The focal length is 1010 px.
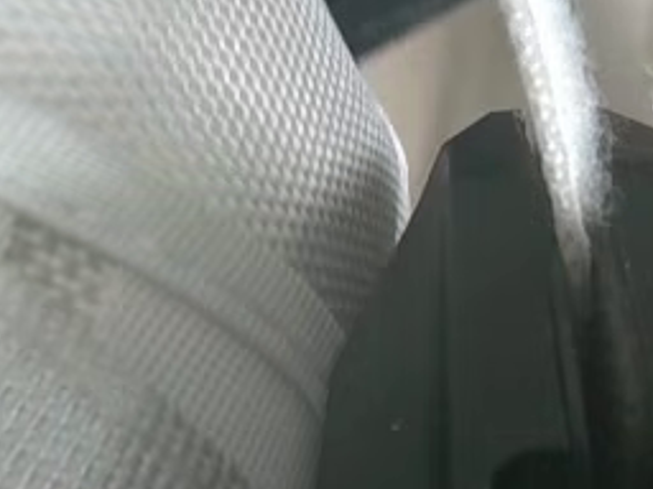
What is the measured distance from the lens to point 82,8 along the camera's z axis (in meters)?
0.076

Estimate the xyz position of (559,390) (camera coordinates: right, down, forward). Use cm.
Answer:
(1.4, 0.9, 6.0)

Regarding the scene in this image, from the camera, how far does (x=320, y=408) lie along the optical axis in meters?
0.077

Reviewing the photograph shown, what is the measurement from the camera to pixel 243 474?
0.233 feet

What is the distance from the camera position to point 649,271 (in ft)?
0.210

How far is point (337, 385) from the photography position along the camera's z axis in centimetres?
6.6

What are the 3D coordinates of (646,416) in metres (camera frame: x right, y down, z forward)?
(0.018, 0.010, 0.058)

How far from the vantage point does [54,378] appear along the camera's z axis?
6.9 cm

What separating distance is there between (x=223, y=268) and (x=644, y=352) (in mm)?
33

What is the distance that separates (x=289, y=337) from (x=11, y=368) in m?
0.020

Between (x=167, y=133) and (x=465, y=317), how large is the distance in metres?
0.029

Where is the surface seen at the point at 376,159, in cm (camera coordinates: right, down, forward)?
(0.5, -0.8, 9.4)

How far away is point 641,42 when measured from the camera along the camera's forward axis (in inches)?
11.65

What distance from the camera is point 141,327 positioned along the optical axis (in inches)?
2.88

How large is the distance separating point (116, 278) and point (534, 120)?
0.035 metres

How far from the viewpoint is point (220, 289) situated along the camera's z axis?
78 millimetres
